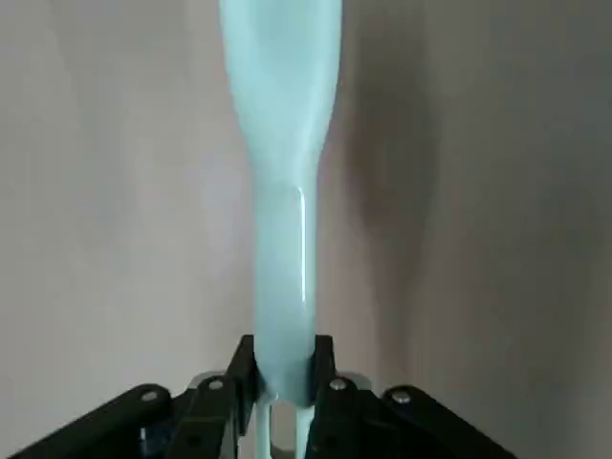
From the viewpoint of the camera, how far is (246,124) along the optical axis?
0.418 feet

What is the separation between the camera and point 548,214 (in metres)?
0.266

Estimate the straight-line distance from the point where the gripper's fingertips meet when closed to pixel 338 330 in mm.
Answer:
155

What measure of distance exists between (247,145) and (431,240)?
0.619 ft

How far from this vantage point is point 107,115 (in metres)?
0.260

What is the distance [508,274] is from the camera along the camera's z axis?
285 millimetres

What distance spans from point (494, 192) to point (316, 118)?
188 millimetres

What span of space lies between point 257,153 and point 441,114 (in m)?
0.166

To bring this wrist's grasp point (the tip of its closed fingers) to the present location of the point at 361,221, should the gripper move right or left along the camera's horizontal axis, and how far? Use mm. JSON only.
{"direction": "right", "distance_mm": 48}

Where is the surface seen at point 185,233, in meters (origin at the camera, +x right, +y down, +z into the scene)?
(-0.094, -0.001, 0.288)

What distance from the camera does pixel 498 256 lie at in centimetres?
28.0

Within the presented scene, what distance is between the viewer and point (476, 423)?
1.082 ft

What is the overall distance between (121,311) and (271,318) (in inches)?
9.27

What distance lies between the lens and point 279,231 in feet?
0.430

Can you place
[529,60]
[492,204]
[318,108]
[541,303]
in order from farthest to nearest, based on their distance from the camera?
[541,303], [492,204], [529,60], [318,108]

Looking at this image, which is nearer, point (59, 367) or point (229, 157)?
point (229, 157)

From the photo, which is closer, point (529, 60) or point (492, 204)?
point (529, 60)

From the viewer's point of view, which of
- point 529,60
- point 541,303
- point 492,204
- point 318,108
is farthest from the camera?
point 541,303

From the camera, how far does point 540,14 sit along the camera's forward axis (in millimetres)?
222

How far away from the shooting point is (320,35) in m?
0.119

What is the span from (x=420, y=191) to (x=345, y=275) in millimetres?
84

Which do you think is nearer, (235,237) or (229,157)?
(229,157)

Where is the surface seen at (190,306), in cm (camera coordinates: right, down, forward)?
(-9.7, 6.0, 30.9)

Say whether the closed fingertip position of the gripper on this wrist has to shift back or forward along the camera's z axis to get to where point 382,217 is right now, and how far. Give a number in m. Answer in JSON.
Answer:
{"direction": "forward", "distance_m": 0.116}

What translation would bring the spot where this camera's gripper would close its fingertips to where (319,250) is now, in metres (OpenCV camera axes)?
(0.018, -0.039, 0.127)

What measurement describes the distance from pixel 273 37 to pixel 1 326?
1.220 feet

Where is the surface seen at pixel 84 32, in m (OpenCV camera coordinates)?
(-0.148, -0.135, 0.244)
